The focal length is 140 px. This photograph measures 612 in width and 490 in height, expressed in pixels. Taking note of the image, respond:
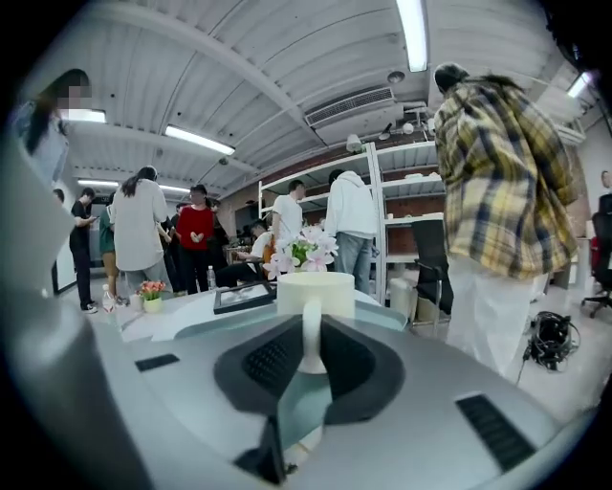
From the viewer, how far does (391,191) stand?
69.56 inches

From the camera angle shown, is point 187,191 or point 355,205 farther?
point 187,191

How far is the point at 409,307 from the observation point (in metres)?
1.21

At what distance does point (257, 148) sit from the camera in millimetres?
2951

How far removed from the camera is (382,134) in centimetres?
159.8

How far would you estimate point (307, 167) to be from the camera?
298.0cm

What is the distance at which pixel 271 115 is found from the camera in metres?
2.00

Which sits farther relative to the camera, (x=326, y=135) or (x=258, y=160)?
(x=258, y=160)

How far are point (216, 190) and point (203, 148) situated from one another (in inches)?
104.90

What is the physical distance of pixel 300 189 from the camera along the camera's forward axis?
1804 millimetres

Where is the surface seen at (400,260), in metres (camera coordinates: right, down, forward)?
(1.038, 0.195, 1.489)

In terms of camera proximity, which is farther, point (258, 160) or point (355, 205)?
point (258, 160)

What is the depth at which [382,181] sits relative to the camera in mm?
2110

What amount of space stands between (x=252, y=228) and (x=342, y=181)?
150.6 centimetres

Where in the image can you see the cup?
(315,288)

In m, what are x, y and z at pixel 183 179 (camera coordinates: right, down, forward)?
(-4.192, -2.137, 3.650)

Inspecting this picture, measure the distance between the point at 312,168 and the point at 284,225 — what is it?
110.0 cm

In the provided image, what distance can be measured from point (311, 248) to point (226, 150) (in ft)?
9.99
